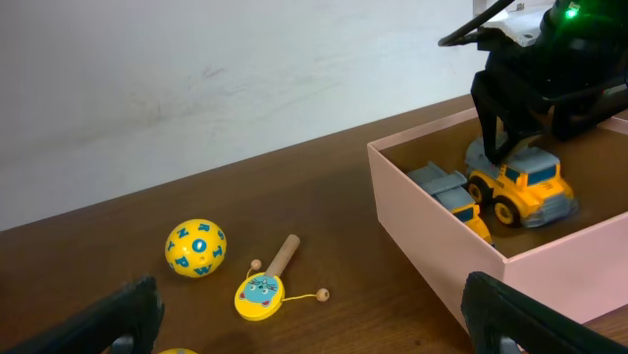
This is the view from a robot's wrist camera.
Give your best guess for how wide the one-eyed yellow ball near (197, 240) is.
6.1 centimeters

Distance of the one-eyed yellow ball near (197, 240) from the lens?
33.1 centimeters

how far apart the one-eyed yellow ball near (197, 240) and the wooden handle near (285, 255)
9.3 centimeters

